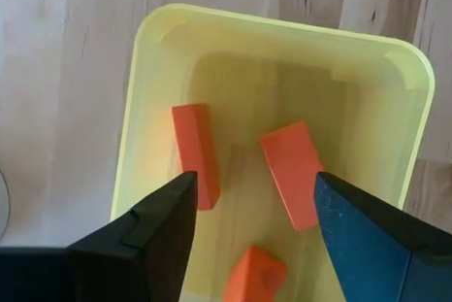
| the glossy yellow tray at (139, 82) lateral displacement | left by 52mm |
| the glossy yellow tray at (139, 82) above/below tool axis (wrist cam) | up by 29mm |
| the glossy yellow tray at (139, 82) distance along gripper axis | 43mm |
